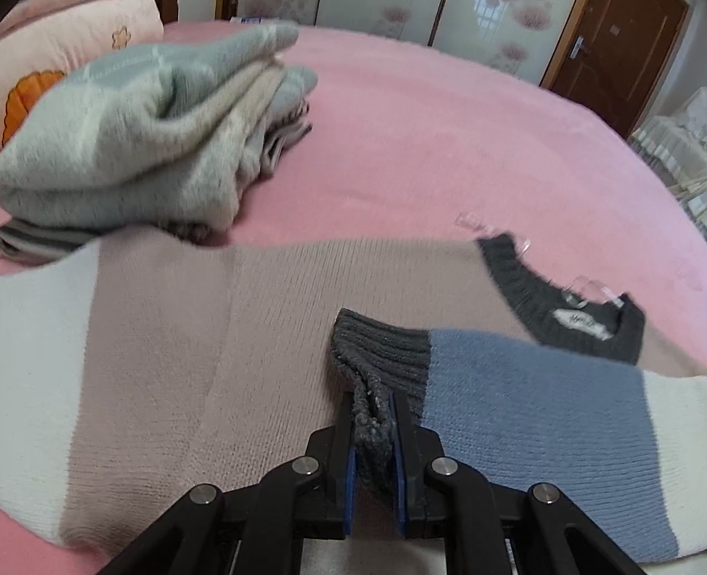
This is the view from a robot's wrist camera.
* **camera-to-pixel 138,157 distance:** 124 mm
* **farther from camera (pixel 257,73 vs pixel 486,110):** pixel 486,110
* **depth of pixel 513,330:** 169 mm
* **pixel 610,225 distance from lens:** 308 mm
